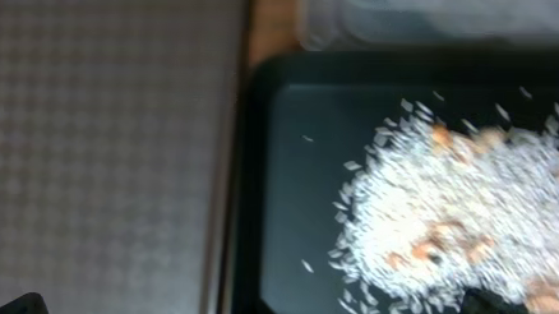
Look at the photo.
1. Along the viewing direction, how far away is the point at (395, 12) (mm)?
246
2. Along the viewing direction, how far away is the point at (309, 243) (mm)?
258
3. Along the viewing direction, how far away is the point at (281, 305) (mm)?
260
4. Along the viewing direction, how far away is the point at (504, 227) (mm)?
241
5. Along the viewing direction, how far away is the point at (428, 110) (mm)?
251
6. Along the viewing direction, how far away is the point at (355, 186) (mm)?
255
